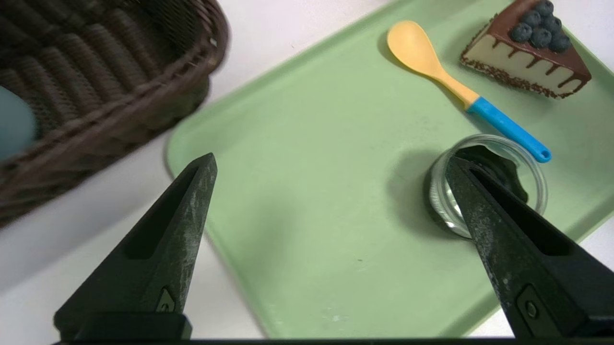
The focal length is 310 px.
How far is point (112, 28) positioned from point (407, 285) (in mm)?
357

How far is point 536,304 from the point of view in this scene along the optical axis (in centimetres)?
7.4

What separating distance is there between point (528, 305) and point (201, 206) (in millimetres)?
99

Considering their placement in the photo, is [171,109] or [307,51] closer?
[171,109]

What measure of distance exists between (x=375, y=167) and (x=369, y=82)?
84 millimetres

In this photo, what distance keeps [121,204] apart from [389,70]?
0.269 m

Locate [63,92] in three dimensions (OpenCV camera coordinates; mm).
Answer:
(-223, -76, 280)

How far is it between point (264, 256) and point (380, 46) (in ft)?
0.738

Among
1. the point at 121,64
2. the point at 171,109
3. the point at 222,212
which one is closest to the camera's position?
the point at 171,109

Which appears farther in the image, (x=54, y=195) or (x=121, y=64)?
(x=121, y=64)

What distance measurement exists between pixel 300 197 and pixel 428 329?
0.144 meters

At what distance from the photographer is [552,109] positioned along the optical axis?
0.934ft

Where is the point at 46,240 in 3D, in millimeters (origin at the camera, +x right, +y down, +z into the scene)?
(-215, 54, 253)

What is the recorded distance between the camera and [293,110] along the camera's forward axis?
0.926 ft

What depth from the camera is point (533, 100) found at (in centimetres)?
28.7

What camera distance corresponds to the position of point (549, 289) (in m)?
0.070

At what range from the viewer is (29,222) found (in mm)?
257

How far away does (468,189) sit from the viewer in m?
0.106

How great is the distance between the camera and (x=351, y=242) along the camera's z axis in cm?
25.3

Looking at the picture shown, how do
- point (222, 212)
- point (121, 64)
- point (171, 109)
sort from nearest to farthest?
point (171, 109) < point (222, 212) < point (121, 64)

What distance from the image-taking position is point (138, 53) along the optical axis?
0.291 m

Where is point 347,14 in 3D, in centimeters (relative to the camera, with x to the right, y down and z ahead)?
(4.2, -16.3, 31.4)

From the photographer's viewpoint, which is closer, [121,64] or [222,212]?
[222,212]
